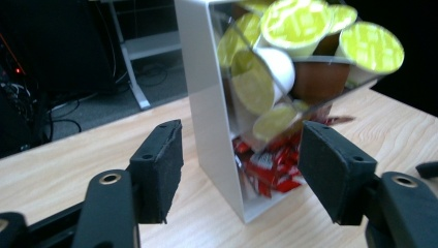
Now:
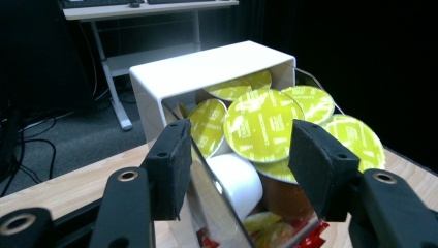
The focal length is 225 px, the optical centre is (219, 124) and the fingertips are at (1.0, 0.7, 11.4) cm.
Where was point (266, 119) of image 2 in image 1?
[297, 17]
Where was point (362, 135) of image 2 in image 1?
[382, 38]
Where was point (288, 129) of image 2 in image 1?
[317, 22]
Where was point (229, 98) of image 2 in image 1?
[263, 11]
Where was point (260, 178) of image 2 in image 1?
[294, 66]
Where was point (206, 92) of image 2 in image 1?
[241, 8]
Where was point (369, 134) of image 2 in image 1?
[389, 37]
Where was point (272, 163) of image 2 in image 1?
[304, 48]
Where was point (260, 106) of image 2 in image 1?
[292, 10]
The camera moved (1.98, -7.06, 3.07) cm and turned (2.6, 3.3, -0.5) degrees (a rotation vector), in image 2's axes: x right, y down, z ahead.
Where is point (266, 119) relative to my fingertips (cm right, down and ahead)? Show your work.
In image 1: (297, 17)
Lens distortion: small
With the camera's turn undone = (297, 17) rotated by (-2.6, -3.3, 0.5) degrees = (282, 32)
Shift in y = 32 - 119 = -87 px
Pixels from centre = 32 - 124 = -92 px
Depth = (focal length × move down - pixels from centre × move ahead) / shift = (225 × (-7.06) - (-92) × 3.07) / (-87) = (-1588.5 - (-282.44)) / (-87) = -1306.06 / (-87) = 15.0 cm
Right of the camera = (x - centre x) × depth / focal length = (266 - 219) × 15.0 / 225 = 3.1 cm
Down from the camera = (y - centre y) × depth / focal length = (119 - 124) × 15.0 / 225 = -0.3 cm
From the fingertips = (right, down, depth) - fingertips = (3.1, -0.3, 15.0) - (1.0, 0.7, 11.4) = (2.1, -1.0, 3.6) cm
If I closed now, would that point be between the fingertips? no
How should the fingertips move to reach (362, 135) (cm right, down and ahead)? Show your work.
In image 1: (382, 38)
Lens distortion: small
With the camera's turn undone = (382, 38) rotated by (-2.6, -3.3, 0.5) degrees = (361, 54)
Shift in y = 54 - 135 = -81 px
Pixels from centre = 54 - 124 = -70 px
Depth = (focal length × move down - pixels from centre × move ahead) / shift = (225 × (-7.06) - (-70) × 3.07) / (-81) = (-1588.5 - (-214.9)) / (-81) = -1373.6 / (-81) = 17.0 cm
Right of the camera = (x - centre x) × depth / focal length = (362 - 219) × 17.0 / 225 = 10.8 cm
Down from the camera = (y - centre y) × depth / focal length = (135 - 124) × 17.0 / 225 = 0.8 cm
From the fingertips = (right, down, depth) - fingertips = (10.8, 0.8, 17.0) - (1.0, 0.7, 11.4) = (9.8, 0.1, 5.6) cm
If I closed now, would that point be between the fingertips? no
